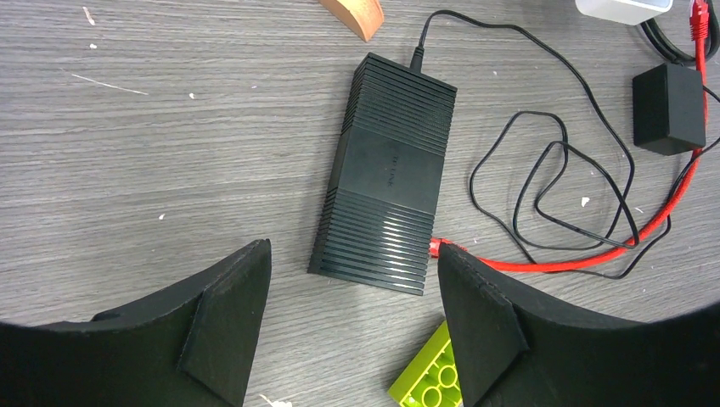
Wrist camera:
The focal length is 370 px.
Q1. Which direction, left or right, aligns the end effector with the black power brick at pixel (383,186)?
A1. Right

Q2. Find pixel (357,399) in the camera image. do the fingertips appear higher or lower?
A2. Higher

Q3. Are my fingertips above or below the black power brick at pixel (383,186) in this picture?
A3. Below

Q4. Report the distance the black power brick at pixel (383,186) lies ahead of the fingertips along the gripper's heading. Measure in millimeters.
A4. 66 millimeters

